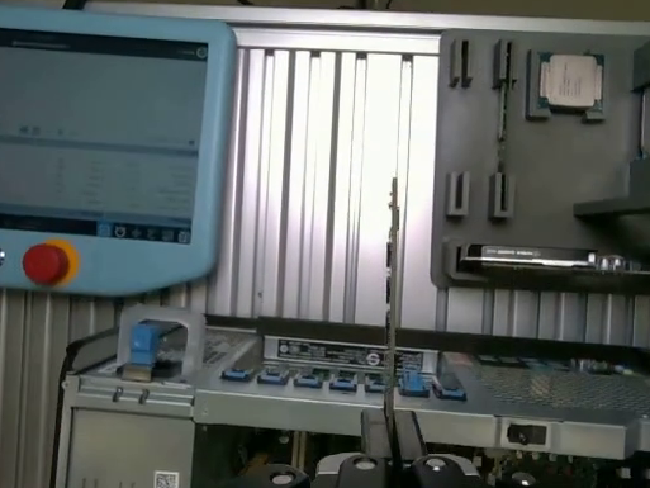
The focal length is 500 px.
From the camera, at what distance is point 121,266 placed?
0.401 m

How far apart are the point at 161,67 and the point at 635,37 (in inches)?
15.61

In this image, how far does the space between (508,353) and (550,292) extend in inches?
2.61

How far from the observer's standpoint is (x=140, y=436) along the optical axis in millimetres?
268

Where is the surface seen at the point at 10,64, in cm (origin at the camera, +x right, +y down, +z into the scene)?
(-25.7, -14.8, 41.6)

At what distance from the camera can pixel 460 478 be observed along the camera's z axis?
4.00 inches

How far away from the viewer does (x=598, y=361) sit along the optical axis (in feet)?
1.268

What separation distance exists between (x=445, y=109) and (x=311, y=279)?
0.604 feet

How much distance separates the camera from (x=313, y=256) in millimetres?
431

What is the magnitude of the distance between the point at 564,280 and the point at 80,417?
1.201 ft

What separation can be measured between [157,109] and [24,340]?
0.762ft

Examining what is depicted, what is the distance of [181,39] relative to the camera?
402mm

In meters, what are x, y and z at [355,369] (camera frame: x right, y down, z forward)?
(0.025, 0.103, 0.408)

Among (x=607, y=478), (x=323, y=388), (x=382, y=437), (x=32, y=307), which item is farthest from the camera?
(x=32, y=307)

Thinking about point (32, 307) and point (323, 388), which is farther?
point (32, 307)

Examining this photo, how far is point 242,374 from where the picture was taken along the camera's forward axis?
0.937 ft

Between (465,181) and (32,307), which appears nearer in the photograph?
(465,181)

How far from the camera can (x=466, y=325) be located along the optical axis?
1.381ft

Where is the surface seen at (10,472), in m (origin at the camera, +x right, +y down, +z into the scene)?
(-0.270, 0.197, 0.441)

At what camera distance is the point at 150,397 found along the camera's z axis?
10.50 inches

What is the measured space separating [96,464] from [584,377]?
1.049 ft

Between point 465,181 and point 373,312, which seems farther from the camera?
point 373,312

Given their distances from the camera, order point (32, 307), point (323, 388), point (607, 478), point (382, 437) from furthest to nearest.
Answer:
1. point (32, 307)
2. point (607, 478)
3. point (323, 388)
4. point (382, 437)
